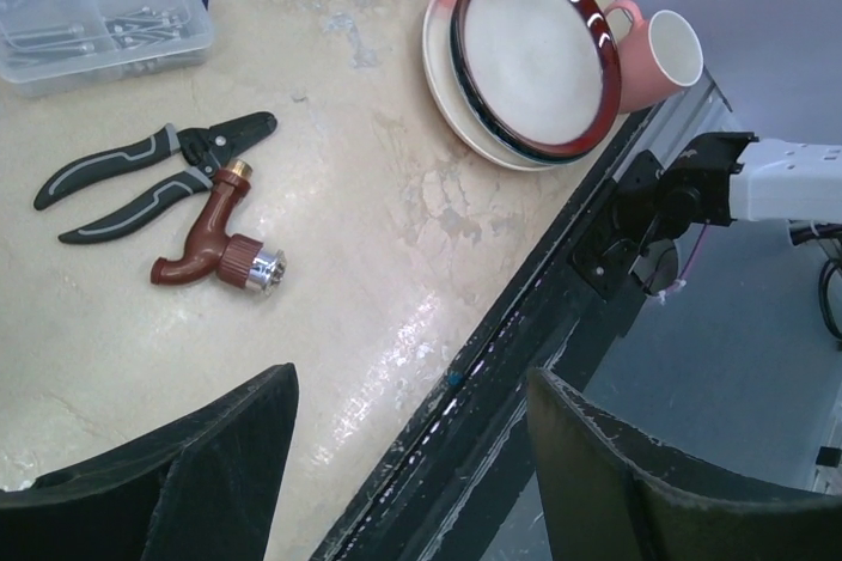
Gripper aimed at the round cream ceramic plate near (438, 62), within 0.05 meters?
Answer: no
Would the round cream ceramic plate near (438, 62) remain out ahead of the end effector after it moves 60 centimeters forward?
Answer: no
